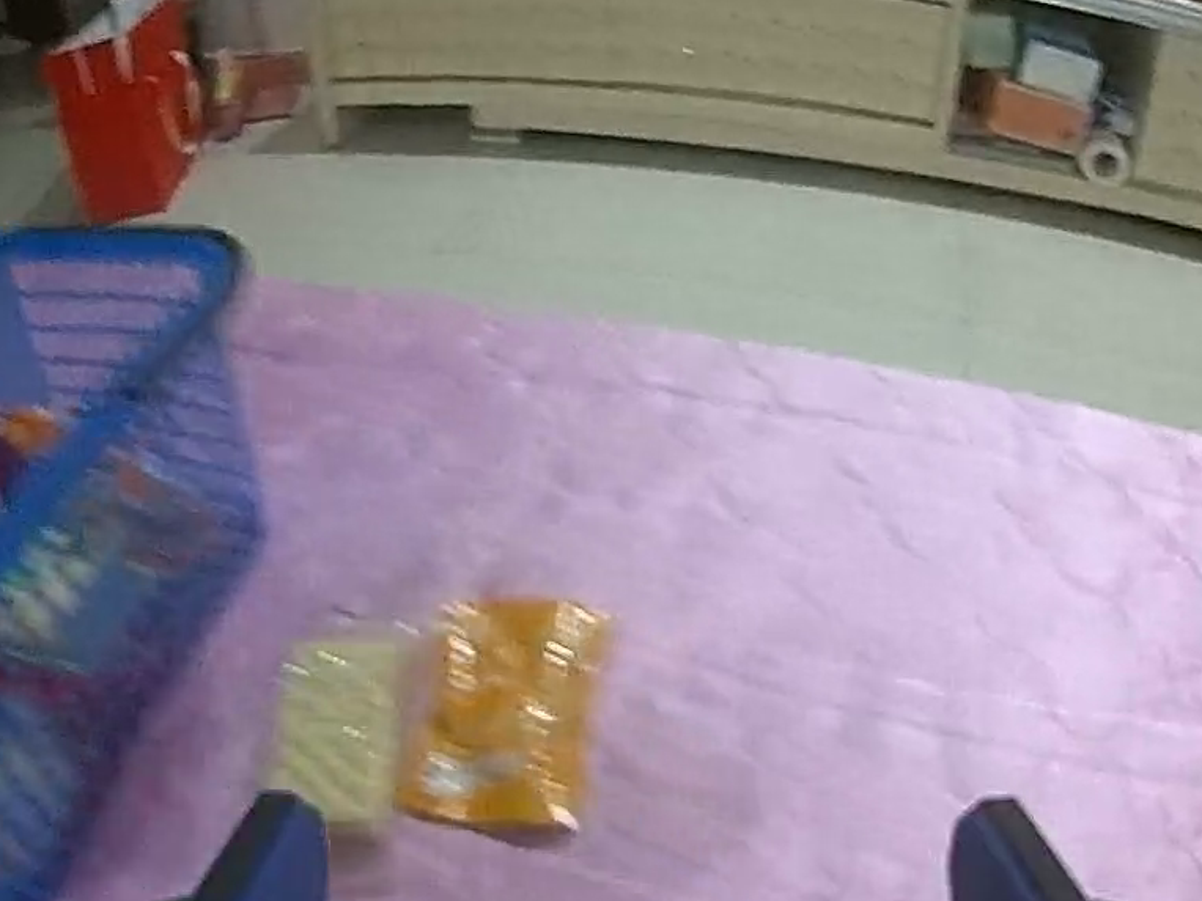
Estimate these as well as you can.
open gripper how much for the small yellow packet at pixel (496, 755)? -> 5.7cm
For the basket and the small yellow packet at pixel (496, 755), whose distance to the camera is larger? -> the small yellow packet
